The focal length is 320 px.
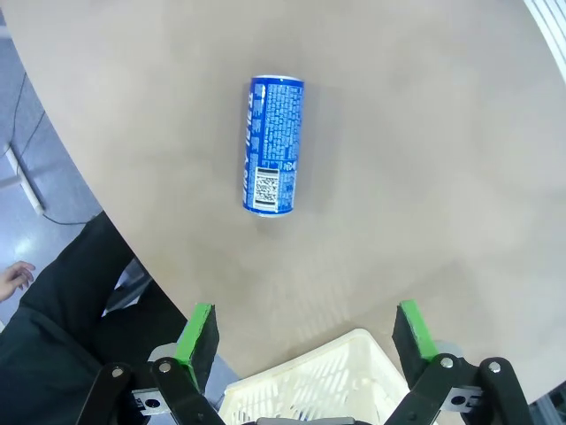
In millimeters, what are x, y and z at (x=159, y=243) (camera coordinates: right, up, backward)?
(-158, -32, -394)

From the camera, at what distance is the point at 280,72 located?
0.308 metres

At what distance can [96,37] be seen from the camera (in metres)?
0.317

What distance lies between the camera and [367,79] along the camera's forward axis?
297 mm

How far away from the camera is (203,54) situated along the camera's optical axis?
1.021 ft

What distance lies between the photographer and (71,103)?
1.147 ft

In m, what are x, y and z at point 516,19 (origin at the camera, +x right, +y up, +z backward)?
(0.268, 0.227, -0.241)

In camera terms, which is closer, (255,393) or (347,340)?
(347,340)

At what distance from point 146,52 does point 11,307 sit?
8.605 feet

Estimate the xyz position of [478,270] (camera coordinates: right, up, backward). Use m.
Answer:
(0.244, -0.065, -0.344)

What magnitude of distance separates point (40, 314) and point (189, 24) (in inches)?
25.17

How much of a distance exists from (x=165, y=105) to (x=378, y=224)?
27.6 centimetres

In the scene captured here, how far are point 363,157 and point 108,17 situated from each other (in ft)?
1.182

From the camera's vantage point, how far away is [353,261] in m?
0.363

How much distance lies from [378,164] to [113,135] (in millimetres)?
318

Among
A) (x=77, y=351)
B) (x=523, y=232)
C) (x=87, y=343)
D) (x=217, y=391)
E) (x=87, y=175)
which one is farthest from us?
(x=217, y=391)

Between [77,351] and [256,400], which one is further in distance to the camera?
[77,351]

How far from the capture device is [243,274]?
39.0 centimetres

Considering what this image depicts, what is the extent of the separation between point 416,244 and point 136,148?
0.350 m

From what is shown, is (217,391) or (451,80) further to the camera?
(217,391)

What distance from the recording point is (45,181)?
4.674 feet

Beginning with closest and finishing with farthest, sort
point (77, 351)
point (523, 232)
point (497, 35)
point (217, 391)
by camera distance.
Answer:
point (497, 35), point (523, 232), point (77, 351), point (217, 391)

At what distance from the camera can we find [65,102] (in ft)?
1.149
